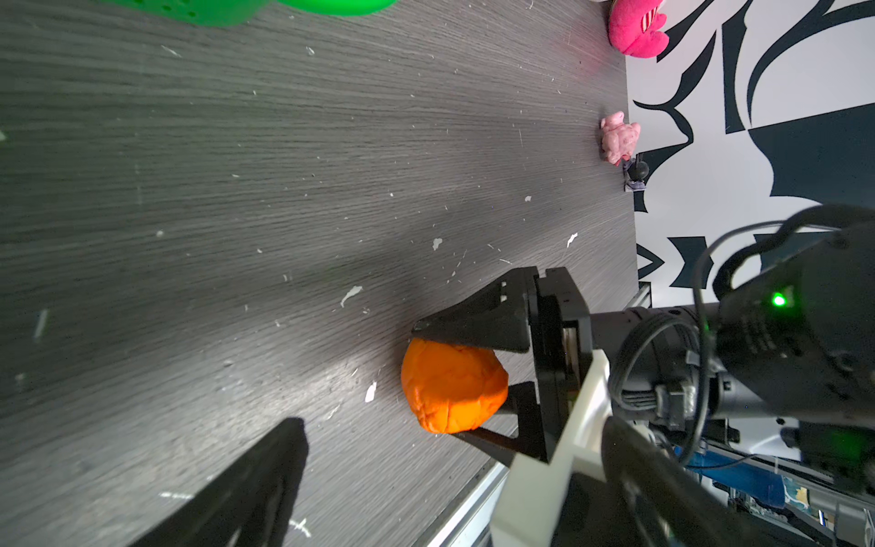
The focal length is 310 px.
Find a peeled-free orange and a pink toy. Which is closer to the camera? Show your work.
Peeled-free orange: pixel (454, 379), depth ≈ 16.7 cm
Pink toy: pixel (621, 133), depth ≈ 44.0 cm
Compare the depths: 16.7 < 44.0
Closer to the camera: peeled-free orange
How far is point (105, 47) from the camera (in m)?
0.112
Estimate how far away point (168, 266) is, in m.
0.125
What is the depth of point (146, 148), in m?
0.120
